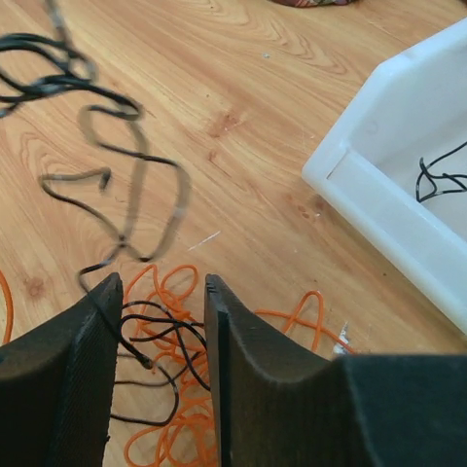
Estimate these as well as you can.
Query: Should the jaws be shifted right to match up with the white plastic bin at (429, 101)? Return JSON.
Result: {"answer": true}
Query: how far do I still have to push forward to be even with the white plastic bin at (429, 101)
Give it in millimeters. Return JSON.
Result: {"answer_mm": 117}
